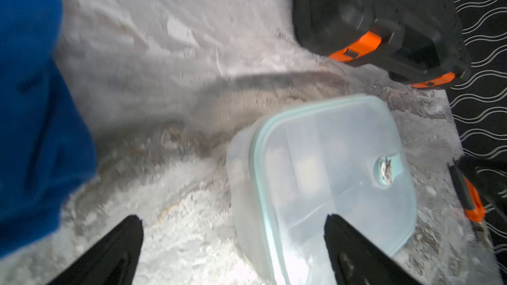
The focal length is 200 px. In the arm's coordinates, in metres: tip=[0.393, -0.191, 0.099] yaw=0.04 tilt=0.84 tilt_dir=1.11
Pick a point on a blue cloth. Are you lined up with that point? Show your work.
Blue cloth: pixel (26, 153)
Spot straight below the gripper: (188, 202)
Offset right in the image ≈ -0.101 m
Offset up in the image ≈ 0.035 m
Image right, in the arm's axes = (cos(yaw), sin(yaw)) = (cos(0.04), sin(0.04)) = (0.999, 0.040)
Image up, in the arm's axes = (-sin(yaw), cos(yaw)) = (-0.040, 0.999)
Move = offset right × image right + offset up × image up = -0.101 × (0.999, 0.040) + 0.035 × (-0.040, 0.999) = (-0.102, 0.031) m
Goal = tip + move = (0.393, -0.191) + (-0.102, 0.031) = (0.291, -0.160) m
Distance to move = √((-0.102)² + 0.031²) = 0.107 m
Lined up (within 0.02 m)? 0.107 ≥ 0.02, so no
